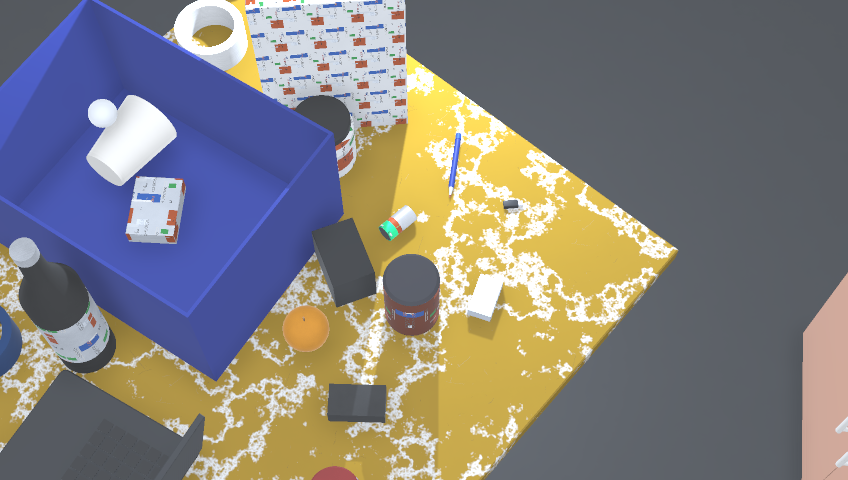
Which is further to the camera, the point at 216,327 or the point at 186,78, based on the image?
the point at 186,78

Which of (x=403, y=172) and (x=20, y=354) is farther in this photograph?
(x=403, y=172)

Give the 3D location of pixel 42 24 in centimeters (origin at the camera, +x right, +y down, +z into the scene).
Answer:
(-90.2, -51.0, 289.3)

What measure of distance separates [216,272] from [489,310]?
382mm

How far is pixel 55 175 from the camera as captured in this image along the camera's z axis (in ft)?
5.789

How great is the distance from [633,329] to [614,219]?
856 millimetres

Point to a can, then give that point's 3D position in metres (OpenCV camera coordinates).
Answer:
(411,294), at (-0.016, 0.070, 1.564)

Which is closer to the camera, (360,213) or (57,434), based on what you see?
(57,434)

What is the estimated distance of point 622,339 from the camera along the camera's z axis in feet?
8.327

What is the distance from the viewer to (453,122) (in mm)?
1808

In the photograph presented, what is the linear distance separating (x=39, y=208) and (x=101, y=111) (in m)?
0.177

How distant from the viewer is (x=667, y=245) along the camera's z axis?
5.636 ft

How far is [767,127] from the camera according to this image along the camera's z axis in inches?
108.91

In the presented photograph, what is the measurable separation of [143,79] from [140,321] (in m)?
0.374

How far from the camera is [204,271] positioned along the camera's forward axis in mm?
1697

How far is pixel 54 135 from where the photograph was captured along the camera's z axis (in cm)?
173.1

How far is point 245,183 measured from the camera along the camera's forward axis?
1759 mm

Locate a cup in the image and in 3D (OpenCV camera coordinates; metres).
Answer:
(130,140), at (-0.408, -0.138, 1.701)

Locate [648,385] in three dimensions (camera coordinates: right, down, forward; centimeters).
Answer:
(45.8, 29.7, 249.3)
